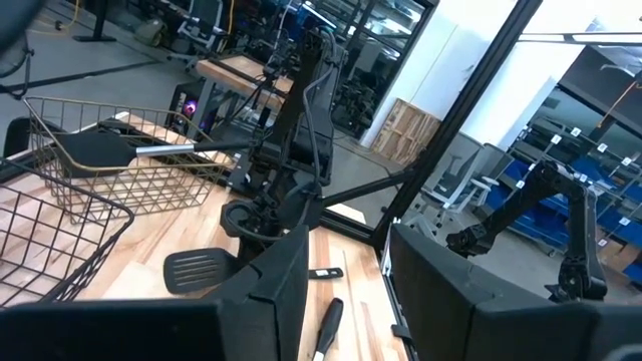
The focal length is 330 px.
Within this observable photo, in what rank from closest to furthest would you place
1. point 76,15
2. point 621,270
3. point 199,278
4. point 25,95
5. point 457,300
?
point 457,300 < point 199,278 < point 25,95 < point 76,15 < point 621,270

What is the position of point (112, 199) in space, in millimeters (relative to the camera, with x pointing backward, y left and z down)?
(-585, 382, 28)

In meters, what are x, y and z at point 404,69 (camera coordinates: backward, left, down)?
(-4.774, -1.205, -1.680)

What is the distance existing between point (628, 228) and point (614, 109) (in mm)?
1740

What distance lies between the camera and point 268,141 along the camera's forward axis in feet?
2.44

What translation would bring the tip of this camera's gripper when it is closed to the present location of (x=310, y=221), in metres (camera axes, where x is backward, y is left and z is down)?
(-0.353, 0.028, 0.034)

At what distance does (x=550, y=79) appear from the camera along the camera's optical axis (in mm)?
3743

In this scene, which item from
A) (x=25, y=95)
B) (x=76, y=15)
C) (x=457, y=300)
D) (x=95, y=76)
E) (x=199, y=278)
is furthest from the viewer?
(x=76, y=15)

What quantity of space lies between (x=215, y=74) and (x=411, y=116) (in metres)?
3.72

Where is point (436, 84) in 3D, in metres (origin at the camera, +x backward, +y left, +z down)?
(-4.783, -1.682, -1.462)

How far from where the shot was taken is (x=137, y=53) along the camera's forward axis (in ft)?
14.14

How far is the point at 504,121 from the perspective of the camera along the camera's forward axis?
3.93 m

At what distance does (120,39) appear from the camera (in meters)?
4.43

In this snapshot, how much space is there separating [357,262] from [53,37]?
440.7cm

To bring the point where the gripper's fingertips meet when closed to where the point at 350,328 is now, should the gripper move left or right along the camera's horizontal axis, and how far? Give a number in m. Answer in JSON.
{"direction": "right", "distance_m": 0.040}

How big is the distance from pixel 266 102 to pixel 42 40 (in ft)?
9.97

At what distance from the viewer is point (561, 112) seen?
4.43 metres

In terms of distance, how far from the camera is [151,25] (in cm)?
444.6

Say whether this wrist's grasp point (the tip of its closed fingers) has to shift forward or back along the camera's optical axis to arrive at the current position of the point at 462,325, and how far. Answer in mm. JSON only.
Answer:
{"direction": "back", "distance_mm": 47}

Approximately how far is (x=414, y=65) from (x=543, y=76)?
1650 mm

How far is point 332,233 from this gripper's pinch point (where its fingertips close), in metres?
0.76

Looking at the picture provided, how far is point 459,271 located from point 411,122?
5.26 metres

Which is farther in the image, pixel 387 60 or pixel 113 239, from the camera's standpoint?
pixel 387 60

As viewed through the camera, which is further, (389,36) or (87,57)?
(389,36)

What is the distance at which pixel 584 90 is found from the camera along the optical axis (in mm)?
4397

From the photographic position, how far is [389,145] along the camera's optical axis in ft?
17.18

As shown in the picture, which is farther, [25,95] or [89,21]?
[89,21]
